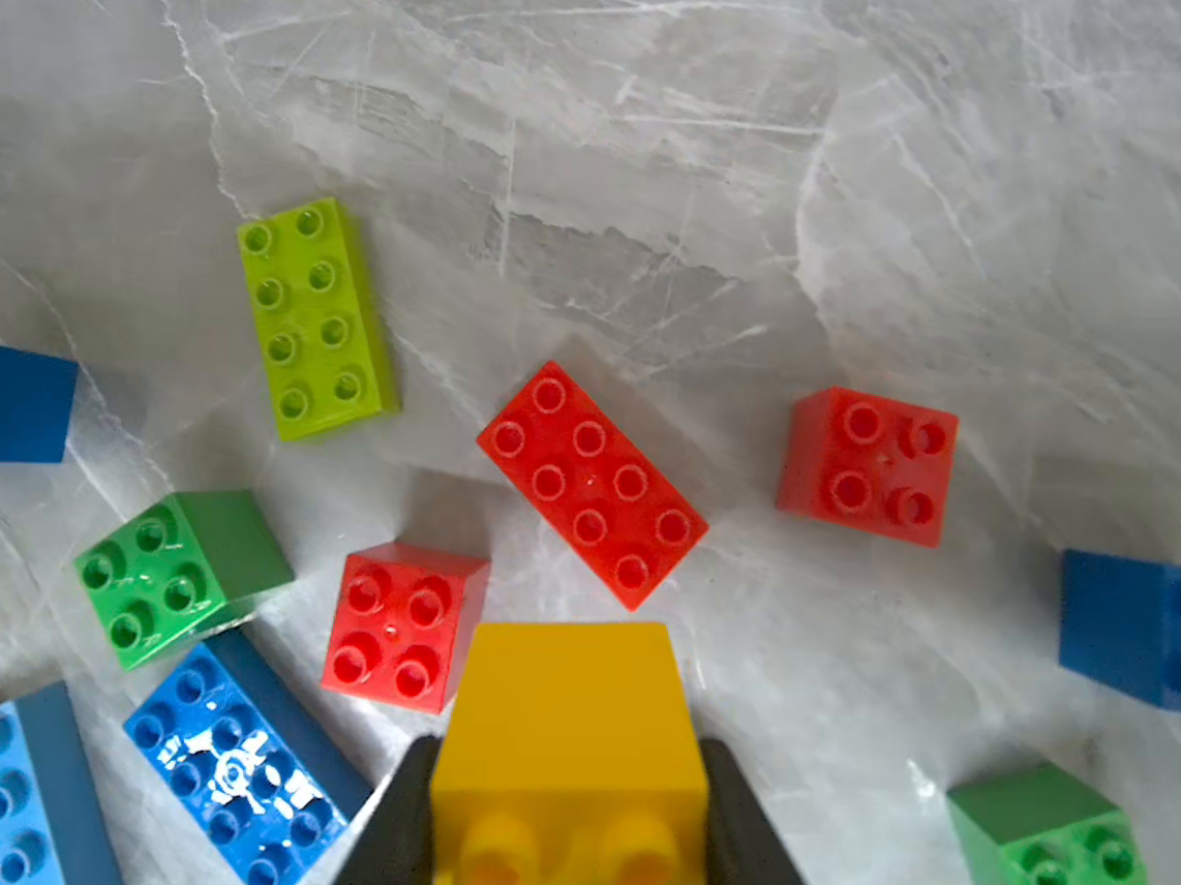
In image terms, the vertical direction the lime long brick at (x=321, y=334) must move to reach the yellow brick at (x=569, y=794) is down.
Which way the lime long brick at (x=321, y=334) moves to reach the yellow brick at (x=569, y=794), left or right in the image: right.
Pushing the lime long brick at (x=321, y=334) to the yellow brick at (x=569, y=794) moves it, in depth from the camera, closer
